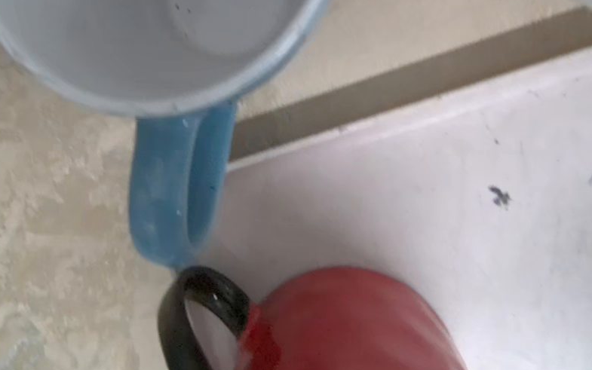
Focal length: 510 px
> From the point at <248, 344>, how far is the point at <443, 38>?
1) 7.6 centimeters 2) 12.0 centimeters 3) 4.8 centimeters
2)
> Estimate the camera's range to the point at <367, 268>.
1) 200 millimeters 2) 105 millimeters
1)
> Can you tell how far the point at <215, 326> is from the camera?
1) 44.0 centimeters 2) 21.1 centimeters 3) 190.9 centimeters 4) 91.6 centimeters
2)
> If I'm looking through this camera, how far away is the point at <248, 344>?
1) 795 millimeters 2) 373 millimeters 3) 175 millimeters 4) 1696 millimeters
3)
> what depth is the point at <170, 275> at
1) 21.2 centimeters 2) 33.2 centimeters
1)
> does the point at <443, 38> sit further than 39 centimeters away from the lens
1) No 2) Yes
1)
